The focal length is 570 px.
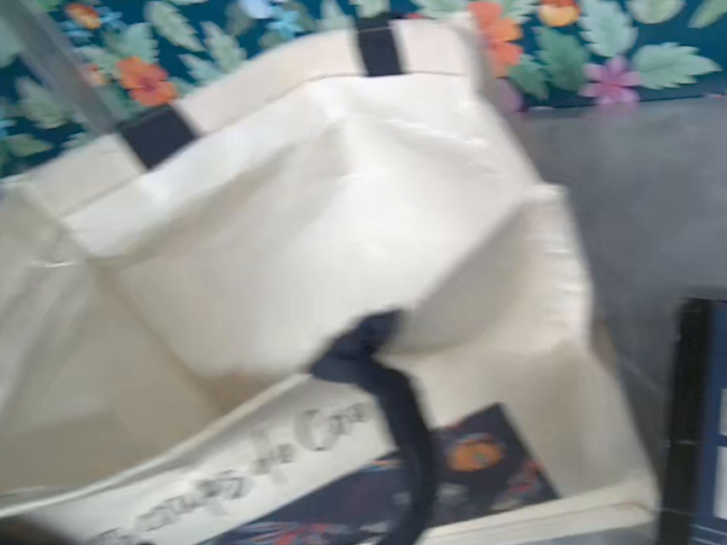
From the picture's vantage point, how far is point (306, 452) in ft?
0.764

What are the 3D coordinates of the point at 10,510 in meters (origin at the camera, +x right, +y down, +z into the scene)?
(-0.123, 0.079, 0.228)

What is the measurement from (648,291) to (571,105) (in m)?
0.236

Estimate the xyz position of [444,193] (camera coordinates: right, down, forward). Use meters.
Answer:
(0.054, -0.047, 0.360)

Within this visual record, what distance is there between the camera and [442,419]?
244mm

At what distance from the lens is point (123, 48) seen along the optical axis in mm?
791

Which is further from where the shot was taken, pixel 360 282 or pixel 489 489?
pixel 360 282

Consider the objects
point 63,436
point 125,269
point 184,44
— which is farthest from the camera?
point 184,44

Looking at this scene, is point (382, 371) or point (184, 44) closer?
point (382, 371)

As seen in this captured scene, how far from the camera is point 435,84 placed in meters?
0.314

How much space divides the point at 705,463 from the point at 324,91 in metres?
0.300

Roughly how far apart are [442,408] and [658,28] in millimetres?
424

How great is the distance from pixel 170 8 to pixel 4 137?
283 millimetres

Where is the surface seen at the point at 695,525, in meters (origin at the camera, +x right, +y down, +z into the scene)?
(0.173, 0.122, 0.281)

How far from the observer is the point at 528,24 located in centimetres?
53.1

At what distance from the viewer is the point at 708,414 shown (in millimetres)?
306

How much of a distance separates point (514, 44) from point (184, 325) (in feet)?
1.281

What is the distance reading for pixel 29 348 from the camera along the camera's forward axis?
0.342 meters

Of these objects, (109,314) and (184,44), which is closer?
(109,314)

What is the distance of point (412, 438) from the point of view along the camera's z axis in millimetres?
198

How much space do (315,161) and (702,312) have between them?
0.267 m

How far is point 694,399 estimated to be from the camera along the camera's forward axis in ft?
1.029

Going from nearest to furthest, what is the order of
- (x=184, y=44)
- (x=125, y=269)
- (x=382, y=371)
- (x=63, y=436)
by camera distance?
(x=382, y=371) < (x=63, y=436) < (x=125, y=269) < (x=184, y=44)
